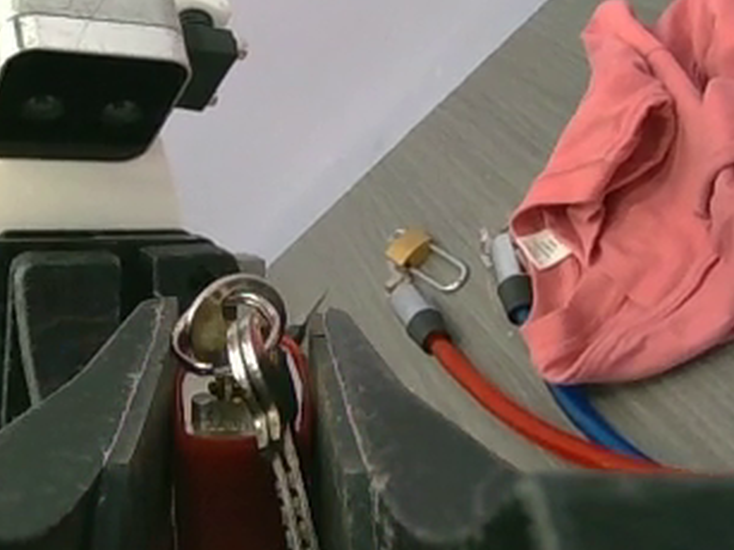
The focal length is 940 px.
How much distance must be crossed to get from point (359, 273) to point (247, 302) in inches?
23.74

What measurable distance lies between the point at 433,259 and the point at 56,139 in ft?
1.572

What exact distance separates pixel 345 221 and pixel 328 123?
11.5 centimetres

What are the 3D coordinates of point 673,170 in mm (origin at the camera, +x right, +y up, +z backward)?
(169, 59, -541)

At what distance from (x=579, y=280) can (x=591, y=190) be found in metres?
0.052

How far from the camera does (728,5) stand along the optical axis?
1.840 ft

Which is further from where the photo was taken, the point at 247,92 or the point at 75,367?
the point at 247,92

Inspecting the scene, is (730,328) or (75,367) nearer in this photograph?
(75,367)

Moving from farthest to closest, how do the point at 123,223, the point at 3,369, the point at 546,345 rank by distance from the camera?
the point at 546,345 → the point at 123,223 → the point at 3,369

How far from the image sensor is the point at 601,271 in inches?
20.94

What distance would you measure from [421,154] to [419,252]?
13.5 cm

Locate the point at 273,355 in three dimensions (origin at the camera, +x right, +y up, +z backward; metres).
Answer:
(-0.012, -0.010, -0.119)

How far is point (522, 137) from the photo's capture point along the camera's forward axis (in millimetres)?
697

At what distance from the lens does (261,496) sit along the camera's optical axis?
116 mm

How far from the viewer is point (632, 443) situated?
469mm

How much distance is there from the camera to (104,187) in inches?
8.76

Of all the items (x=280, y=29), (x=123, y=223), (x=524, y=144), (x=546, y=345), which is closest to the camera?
(x=123, y=223)

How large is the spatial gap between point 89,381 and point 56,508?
1.47 inches

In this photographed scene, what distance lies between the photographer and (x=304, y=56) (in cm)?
82.6

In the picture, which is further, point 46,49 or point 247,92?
point 247,92

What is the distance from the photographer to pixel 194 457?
0.116 m

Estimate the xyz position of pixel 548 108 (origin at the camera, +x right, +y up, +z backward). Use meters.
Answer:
(0.131, 0.122, -0.698)

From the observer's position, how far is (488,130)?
73.3 cm
